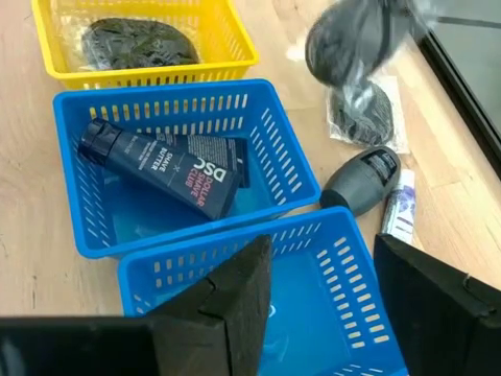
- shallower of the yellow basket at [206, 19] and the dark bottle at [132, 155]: dark bottle
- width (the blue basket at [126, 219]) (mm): 150
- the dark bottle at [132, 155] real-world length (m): 0.101
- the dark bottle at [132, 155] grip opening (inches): 1.2
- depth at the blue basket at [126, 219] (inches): 9.5
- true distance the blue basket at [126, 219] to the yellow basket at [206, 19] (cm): 21.2
